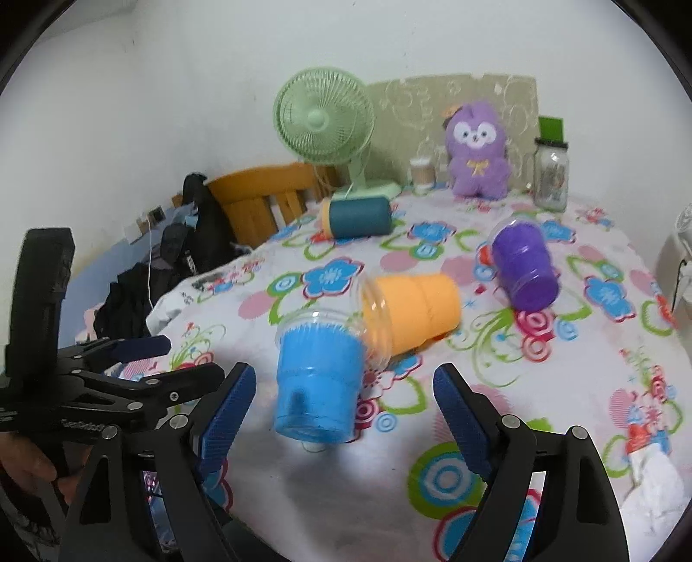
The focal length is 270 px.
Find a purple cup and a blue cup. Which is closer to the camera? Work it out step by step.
Purple cup: pixel (530, 283), depth ≈ 19.8 cm
Blue cup: pixel (320, 369), depth ≈ 16.2 cm
Depths: 16.2 < 19.8
Closer: blue cup
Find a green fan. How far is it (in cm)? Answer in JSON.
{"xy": [323, 108], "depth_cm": 41.0}
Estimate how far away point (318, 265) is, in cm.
39.3
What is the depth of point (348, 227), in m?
0.422
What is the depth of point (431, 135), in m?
0.535
